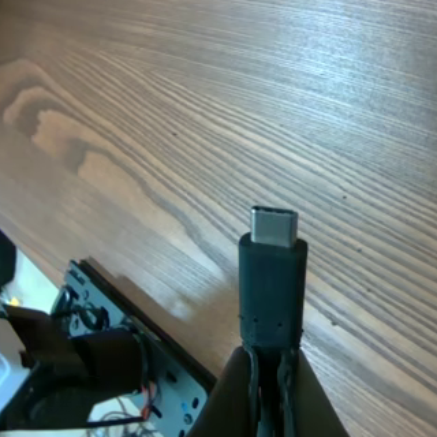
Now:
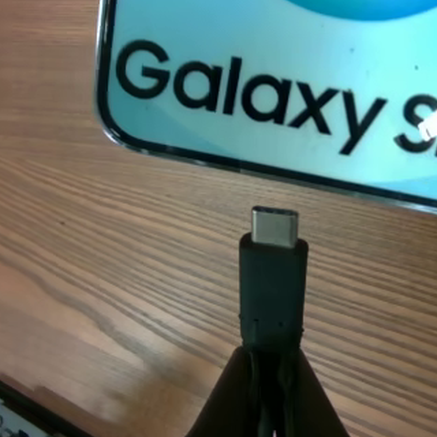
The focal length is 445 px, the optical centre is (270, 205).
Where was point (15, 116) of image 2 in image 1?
[150, 31]
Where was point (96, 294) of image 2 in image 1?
[192, 203]
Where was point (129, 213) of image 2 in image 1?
[238, 135]
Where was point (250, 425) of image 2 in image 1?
on the gripper
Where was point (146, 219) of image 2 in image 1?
[254, 143]
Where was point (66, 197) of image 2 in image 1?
[182, 111]
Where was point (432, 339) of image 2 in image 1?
out of view
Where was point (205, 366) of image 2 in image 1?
hidden
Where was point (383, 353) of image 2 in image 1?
out of view
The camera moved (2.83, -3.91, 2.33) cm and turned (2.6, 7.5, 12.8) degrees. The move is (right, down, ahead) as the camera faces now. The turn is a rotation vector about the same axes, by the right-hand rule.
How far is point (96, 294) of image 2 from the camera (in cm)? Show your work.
Same point in image 1: (192, 203)
Lens distortion: small
Corrected for the turn = (192, 203) rotated by (-2.6, -7.5, -12.8) degrees = (134, 248)
Shift in y = 248 − 294 = -46 px
Pixels from centre = 248 − 205 = 43 px
Depth = (focal length × move down − pixels from centre × move ahead) / shift = (445 × (-3.91) − 43 × 2.33) / (-46) = (-1739.95 − 100.19) / (-46) = -1840.14 / (-46) = 40.0 cm
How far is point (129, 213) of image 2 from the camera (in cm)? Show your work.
Same point in image 1: (238, 135)
Lens distortion: small
Corrected for the turn = (238, 135) rotated by (-2.6, -7.5, -12.8) degrees = (167, 170)
Shift in y = 170 − 213 = -43 px
Pixels from centre = 170 − 205 = -35 px
Depth = (focal length × move down − pixels from centre × move ahead) / shift = (445 × (-3.91) − (-35) × 2.33) / (-43) = (-1739.95 − (-81.55)) / (-43) = -1658.4 / (-43) = 38.6 cm
